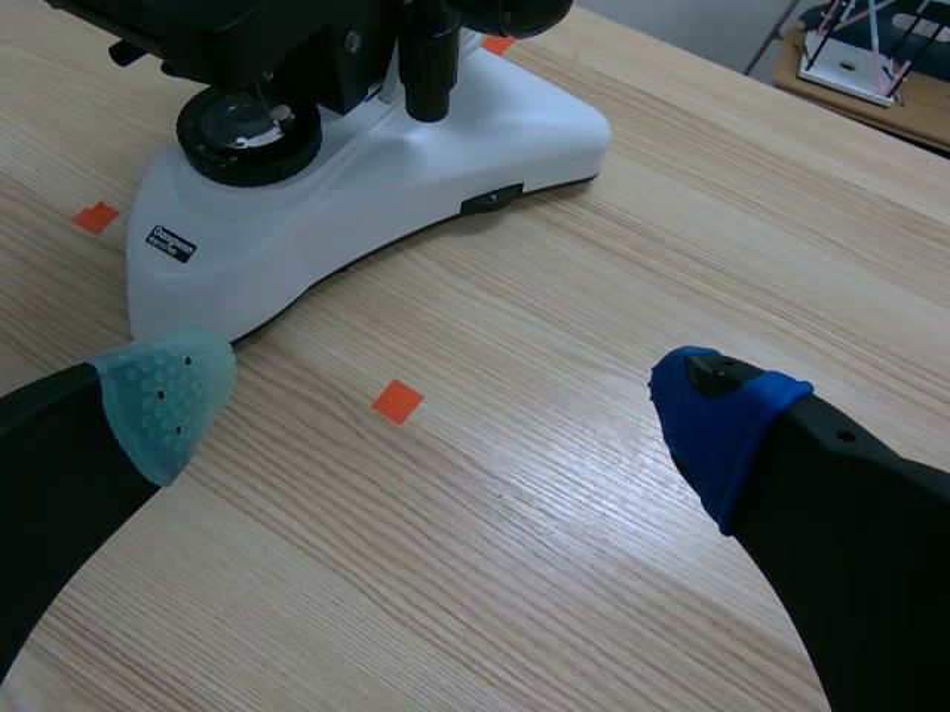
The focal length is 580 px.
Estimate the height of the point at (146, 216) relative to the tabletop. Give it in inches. 2 inches
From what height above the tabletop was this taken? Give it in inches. 11 inches
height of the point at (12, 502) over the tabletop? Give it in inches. 8 inches
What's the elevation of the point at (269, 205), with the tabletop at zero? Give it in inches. 3 inches
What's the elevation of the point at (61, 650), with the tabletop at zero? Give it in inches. 0 inches
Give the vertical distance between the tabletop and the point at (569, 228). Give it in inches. 0 inches
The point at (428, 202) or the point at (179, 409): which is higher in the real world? the point at (179, 409)
